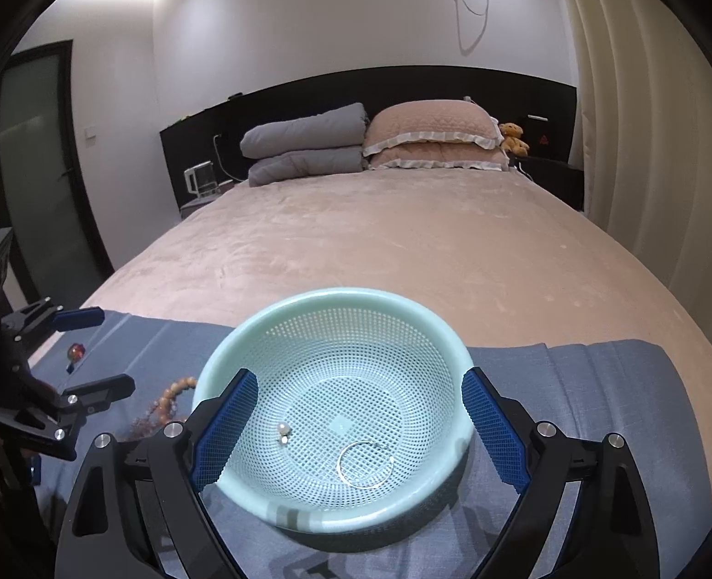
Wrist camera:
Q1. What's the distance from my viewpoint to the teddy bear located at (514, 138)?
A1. 48.9 in

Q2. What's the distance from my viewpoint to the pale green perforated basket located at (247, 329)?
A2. 9.2 in

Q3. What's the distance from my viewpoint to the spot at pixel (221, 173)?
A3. 67.2 in

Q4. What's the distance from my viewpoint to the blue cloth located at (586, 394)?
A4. 7.6 in

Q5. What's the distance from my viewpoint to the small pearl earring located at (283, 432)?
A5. 8.8 in

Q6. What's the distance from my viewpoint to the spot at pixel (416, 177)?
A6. 39.7 in

